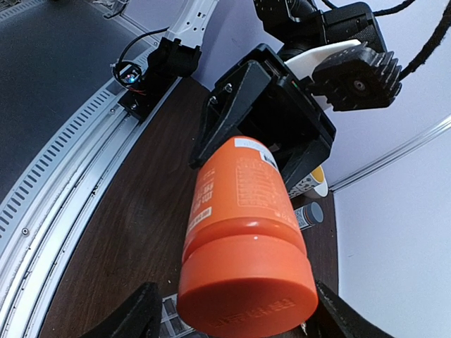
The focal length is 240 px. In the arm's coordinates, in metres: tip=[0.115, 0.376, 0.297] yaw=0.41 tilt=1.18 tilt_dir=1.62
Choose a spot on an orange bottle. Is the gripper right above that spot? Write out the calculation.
Orange bottle: pixel (246, 286)
Spot straight below the gripper: (232, 295)
Gap right in the picture ≈ -0.020 m (measured parallel to the ground, though from here the point appears right of the landing spot)
Gap up in the picture ≈ 0.000 m
Picture right, in the arm's axes = (cos(yaw), sin(yaw)) = (cos(0.41), sin(0.41)) = (0.917, 0.399)
Picture up, in the arm's axes = (-sin(yaw), cos(yaw)) = (-0.399, 0.917)
Move = gap right × picture right + gap up × picture up = -0.020 × (0.917, 0.399) + 0.000 × (-0.399, 0.917) = (-0.018, -0.008) m
Goal = tip + move = (0.115, 0.376) + (-0.018, -0.008) = (0.097, 0.368) m
Distance to move = √((-0.018)² + (-0.008)²) = 0.01970 m
Lined up (within 0.02 m)? 0.01970 < 0.02, so yes
